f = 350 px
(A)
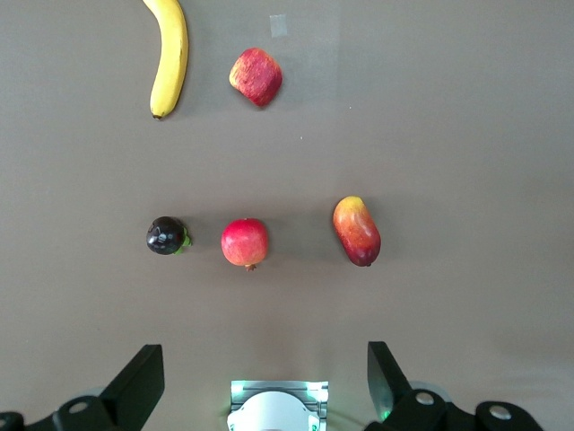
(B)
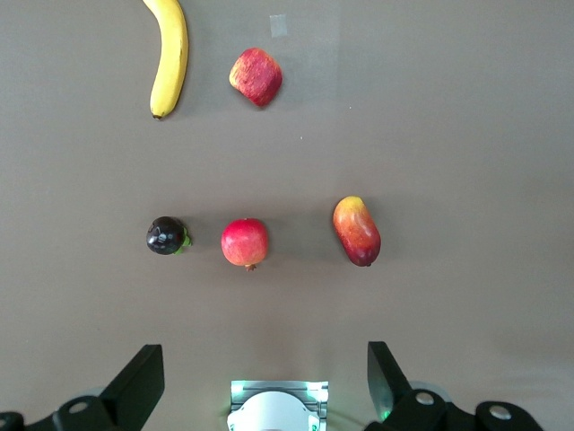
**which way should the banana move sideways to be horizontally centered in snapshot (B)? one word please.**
right

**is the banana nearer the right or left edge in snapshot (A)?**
left

